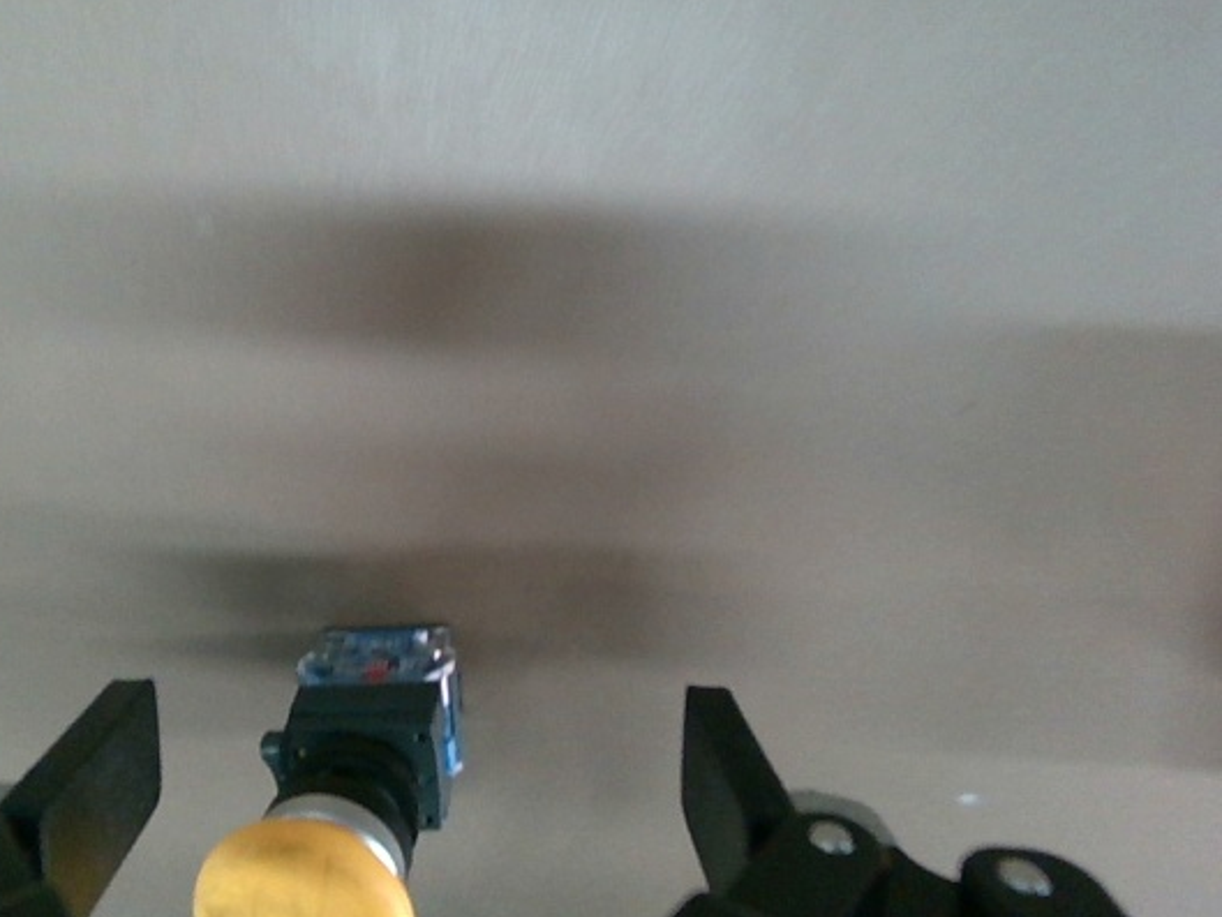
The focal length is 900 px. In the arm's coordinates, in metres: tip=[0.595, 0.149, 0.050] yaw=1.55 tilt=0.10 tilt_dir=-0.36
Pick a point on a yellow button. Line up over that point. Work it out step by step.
Yellow button: at (352, 809)
Spot straight below the gripper: (449, 582)
Gap right in the picture: about -0.013 m
Gap up in the picture: about -0.013 m
Picture right, in the arm's axes = (cos(yaw), sin(yaw)) = (cos(1.55), sin(1.55)) = (0.021, 1.000)
Picture up, in the arm's axes = (-sin(yaw), cos(yaw)) = (-1.000, 0.021)
Move = gap right * picture right + gap up * picture up = -0.013 * (0.021, 1.000) + (-0.013) * (-1.000, 0.021) = (0.013, -0.013) m
New position = tip + move = (0.595, 0.149) + (0.013, -0.013) = (0.608, 0.136) m
Distance to move = sqrt(0.013^2 + (-0.013)^2) = 0.018 m
Lined up before the move (within 0.02 m)? 0.018 < 0.02, so yes
